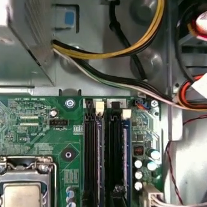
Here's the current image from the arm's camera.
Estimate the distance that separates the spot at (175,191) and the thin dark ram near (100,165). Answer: 8.0 centimeters
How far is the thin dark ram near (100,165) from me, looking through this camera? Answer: 19.0 centimeters
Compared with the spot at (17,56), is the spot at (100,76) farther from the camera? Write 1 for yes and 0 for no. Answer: 1
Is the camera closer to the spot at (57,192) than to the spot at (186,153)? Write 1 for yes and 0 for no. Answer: 1
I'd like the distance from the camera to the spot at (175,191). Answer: 22.0 centimeters
